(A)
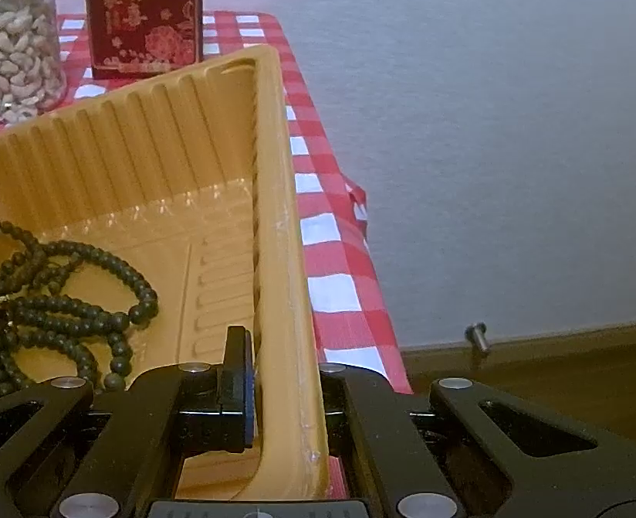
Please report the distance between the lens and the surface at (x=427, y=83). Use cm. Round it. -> 82 cm
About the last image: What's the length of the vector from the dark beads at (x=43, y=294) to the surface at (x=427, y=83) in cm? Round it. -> 69 cm
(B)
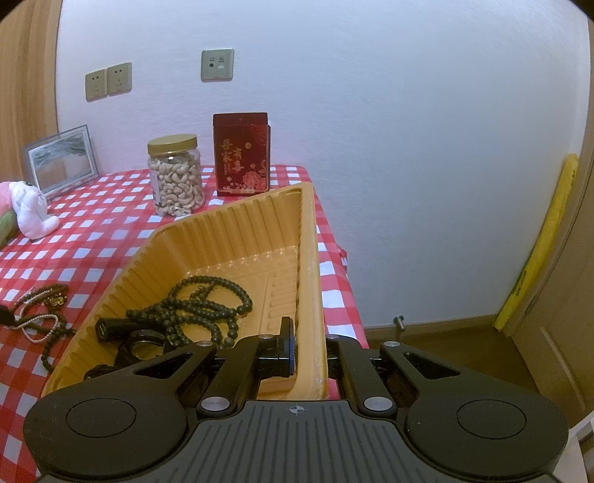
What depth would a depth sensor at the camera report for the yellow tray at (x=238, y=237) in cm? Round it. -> 33 cm
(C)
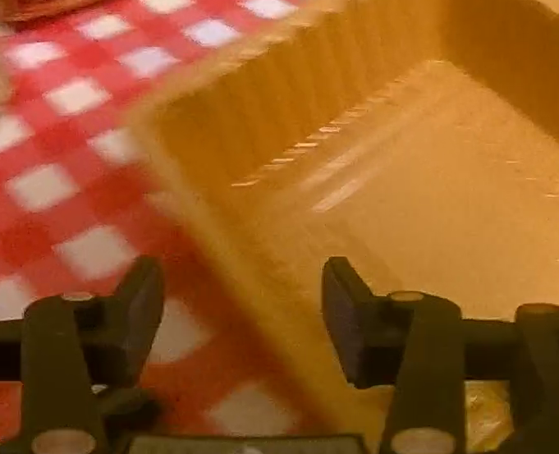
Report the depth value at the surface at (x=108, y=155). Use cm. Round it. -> 33 cm
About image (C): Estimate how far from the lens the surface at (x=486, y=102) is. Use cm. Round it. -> 33 cm
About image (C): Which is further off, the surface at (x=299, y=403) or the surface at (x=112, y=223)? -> the surface at (x=112, y=223)
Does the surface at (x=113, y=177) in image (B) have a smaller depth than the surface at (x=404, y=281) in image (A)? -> yes
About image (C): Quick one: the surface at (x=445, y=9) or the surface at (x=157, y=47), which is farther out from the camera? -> the surface at (x=157, y=47)
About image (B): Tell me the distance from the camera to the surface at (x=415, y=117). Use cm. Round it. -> 68 cm
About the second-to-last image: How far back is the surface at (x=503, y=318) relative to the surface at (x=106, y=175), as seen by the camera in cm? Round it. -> 53 cm
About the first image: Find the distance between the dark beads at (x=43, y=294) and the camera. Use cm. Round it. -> 27 cm
